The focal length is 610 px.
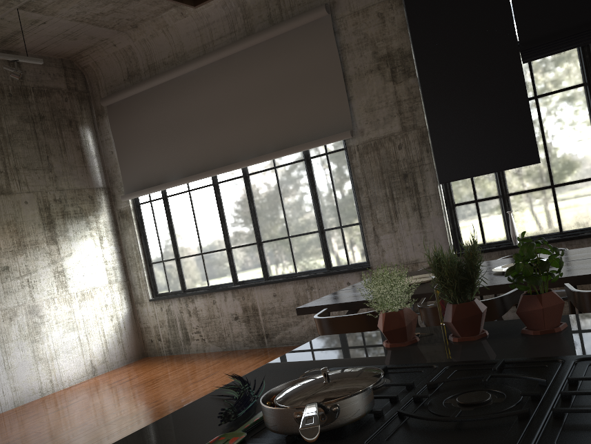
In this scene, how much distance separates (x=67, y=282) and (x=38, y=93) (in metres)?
3.04

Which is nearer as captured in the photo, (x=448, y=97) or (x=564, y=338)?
(x=564, y=338)

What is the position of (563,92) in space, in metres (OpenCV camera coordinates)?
(3.00, -1.45, 6.84)

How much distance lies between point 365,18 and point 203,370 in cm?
521

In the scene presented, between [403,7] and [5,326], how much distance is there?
6.95m

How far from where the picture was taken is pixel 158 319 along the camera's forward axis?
10.5 metres

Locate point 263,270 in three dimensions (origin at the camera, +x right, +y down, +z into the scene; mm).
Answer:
(-480, 733, 9256)

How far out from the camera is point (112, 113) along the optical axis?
10469 mm

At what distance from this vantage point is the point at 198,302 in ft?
32.6

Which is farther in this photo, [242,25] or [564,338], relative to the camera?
[242,25]

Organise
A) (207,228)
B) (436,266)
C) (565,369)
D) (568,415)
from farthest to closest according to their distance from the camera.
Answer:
(207,228), (436,266), (565,369), (568,415)

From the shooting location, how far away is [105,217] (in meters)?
10.6

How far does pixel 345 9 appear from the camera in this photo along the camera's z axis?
8.05m

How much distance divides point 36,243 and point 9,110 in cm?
206

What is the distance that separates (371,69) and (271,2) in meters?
1.84

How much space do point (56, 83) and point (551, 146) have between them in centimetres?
772

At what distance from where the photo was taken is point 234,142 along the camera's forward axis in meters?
9.18

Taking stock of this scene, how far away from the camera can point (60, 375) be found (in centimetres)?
930

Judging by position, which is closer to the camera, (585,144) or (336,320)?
(336,320)

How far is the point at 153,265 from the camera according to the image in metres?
10.5

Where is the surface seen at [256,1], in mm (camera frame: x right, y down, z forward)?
(-552, -3098, 8748)

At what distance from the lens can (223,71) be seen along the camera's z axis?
9.13 meters

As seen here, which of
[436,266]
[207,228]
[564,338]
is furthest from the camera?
[207,228]
